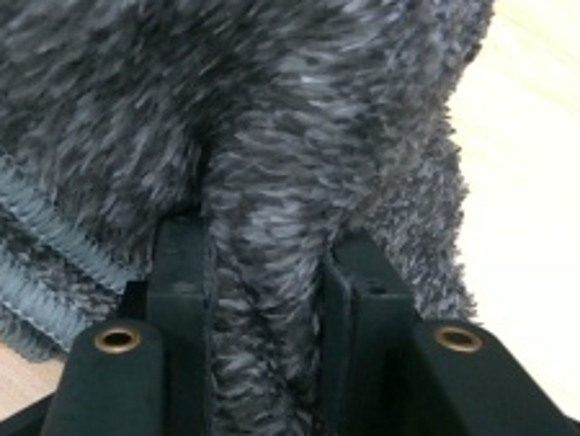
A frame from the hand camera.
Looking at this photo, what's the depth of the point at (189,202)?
Maybe 9.1 centimeters.

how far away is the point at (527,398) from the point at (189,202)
Estimated: 5.4 centimeters.

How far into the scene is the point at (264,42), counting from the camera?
I'd say 8.0 centimeters.

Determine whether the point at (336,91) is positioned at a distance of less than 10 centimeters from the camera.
Yep.

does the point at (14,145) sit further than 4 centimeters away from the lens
Yep.

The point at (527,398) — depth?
Roughly 6.4 centimeters from the viewpoint.

